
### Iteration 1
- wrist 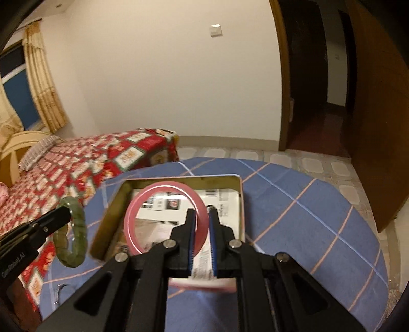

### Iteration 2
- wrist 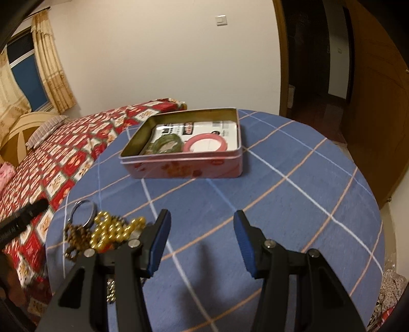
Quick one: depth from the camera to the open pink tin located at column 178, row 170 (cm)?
The camera is 23.1 cm from the open pink tin located at column 178, row 170.

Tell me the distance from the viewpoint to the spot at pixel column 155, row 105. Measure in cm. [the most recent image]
Somewhere near 57.1 cm.

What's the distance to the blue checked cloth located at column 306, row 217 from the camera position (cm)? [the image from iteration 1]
The blue checked cloth located at column 306, row 217 sits about 17.7 cm away.

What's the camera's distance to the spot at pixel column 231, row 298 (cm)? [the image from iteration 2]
Close to 11.1 cm.

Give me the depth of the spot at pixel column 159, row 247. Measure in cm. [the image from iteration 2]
Depth: 8.1 cm.

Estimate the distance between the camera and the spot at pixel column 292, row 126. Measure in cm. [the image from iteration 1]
The camera is 155.4 cm from the spot at pixel column 292, row 126.

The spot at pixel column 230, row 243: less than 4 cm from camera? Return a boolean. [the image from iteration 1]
False

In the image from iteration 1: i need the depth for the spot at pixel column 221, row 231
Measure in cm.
It's roughly 9.0 cm from the lens.

